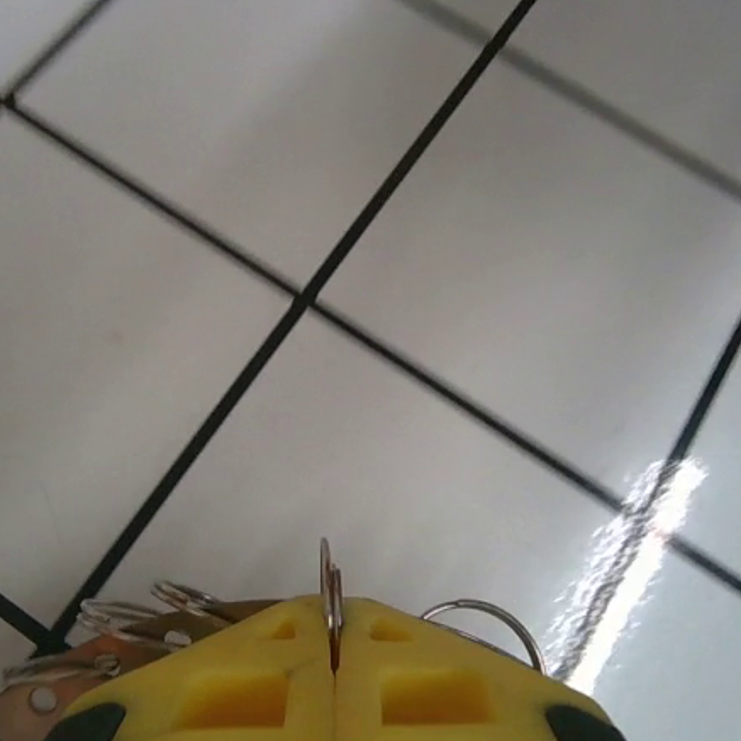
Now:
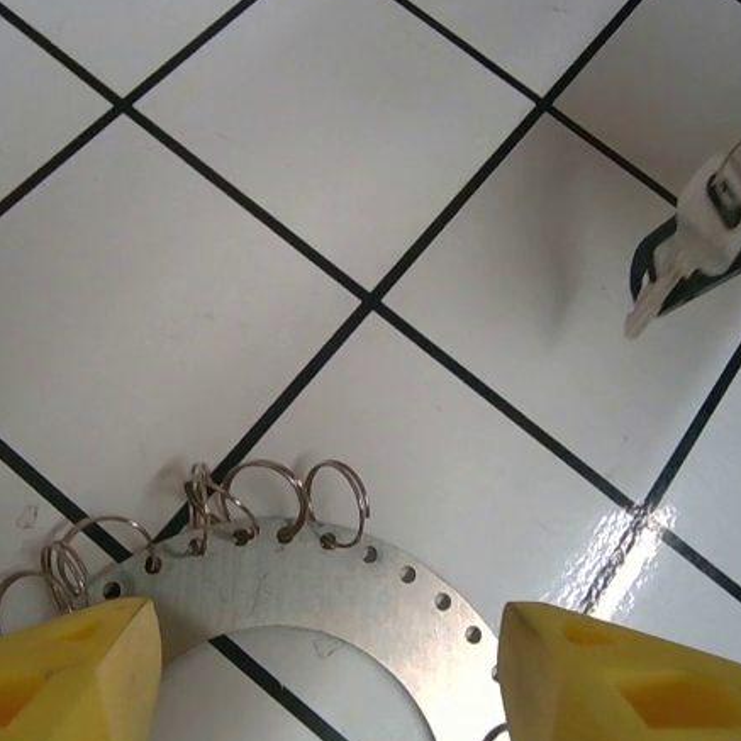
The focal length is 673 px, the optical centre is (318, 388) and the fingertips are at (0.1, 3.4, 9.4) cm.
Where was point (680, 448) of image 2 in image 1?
[685, 436]
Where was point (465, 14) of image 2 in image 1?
out of view
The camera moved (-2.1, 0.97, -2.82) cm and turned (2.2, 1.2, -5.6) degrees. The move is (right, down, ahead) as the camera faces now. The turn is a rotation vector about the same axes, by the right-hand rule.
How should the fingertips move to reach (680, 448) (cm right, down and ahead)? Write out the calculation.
In image 1: (685, 436)
Lens distortion: small
Without the rotation = (685, 436) rotated by (-2.2, -1.2, 5.6) degrees = (661, 496)
Parallax in y = 496 - 448 = 48 px
Pixels from centre = 496 - 388 = 108 px
Depth = (focal length × move down - pixels from centre × move ahead) / parallax = (673 × 0.97 - 108 × (-2.82)) / 48 = (652.81 - (-304.56)) / 48 = 957.37 / 48 = 19.9 cm
Right of the camera = (x - centre x) × depth / focal length = (680 - 318) × 19.9 / 673 = 10.7 cm
Down from the camera = (y - centre y) × depth / focal length = (448 - 388) × 19.9 / 673 = 1.8 cm
From the fingertips = (right, down, depth) - fingertips = (10.7, 1.8, 19.9) - (0.1, 3.4, 9.4) = (10.6, -1.6, 10.5) cm
If I closed now, would that point be between the fingertips? no
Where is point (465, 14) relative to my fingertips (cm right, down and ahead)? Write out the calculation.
In image 1: out of view, so can't triangulate
Estimated depth ≈ 23.7 cm
Right of the camera = (x - centre x) × depth / focal length = (465 - 318) × 23.7 / 673 = 5.2 cm
Down from the camera = (y - centre y) × depth / focal length = (14 - 388) × 23.7 / 673 = -13.2 cm
From the fingertips = (right, down, depth) - fingertips = (5.2, -13.2, 23.7) - (0.1, 3.4, 9.4) = (5.1, -16.6, 14.3) cm
If I closed now, would that point be between the fingertips? no
